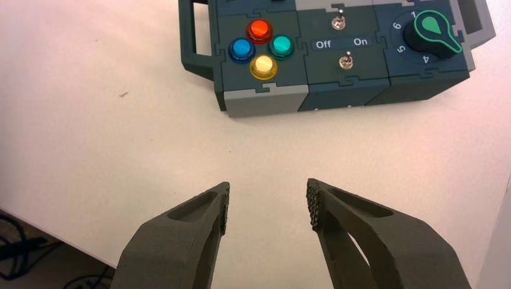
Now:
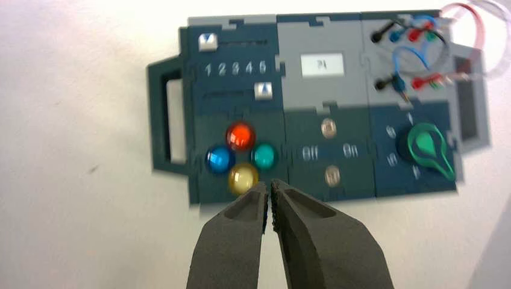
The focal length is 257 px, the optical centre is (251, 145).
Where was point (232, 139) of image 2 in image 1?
[252, 34]
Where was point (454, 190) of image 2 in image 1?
[466, 72]
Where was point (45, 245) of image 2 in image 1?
[76, 164]
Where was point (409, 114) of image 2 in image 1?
[413, 12]
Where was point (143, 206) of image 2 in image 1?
[168, 126]
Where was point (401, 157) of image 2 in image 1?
[410, 48]
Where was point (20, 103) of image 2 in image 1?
[63, 41]
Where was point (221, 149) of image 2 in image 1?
[242, 39]
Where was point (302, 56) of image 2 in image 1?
out of view
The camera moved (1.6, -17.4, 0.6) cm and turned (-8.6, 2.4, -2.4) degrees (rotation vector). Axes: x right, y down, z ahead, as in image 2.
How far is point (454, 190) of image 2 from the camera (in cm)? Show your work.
Match in image 1: (466, 72)
Lens distortion: small
Without the rotation = (466, 72) rotated by (8.6, -2.4, 2.4) degrees = (463, 41)
Shift in y = 41 - 190 = -149 px
Pixels from centre = 41 - 145 = -104 px
Depth = (focal length * move down - pixels from centre * move ahead) / shift = (257 * (-17.4) - (-104) * 0.6) / (-149) = (-4471.8 - (-62.4)) / (-149) = -4409.4 / (-149) = 29.6 cm
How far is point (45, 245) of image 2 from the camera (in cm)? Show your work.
Match in image 1: (76, 164)
Lens distortion: small
Without the rotation = (76, 164) rotated by (8.6, -2.4, 2.4) degrees = (59, 118)
Shift in y = 118 - 245 = -127 px
Pixels from centre = 118 - 145 = -27 px
Depth = (focal length * move down - pixels from centre * move ahead) / shift = (257 * (-17.4) - (-27) * 0.6) / (-127) = (-4471.8 - (-16.2)) / (-127) = -4455.6 / (-127) = 35.1 cm
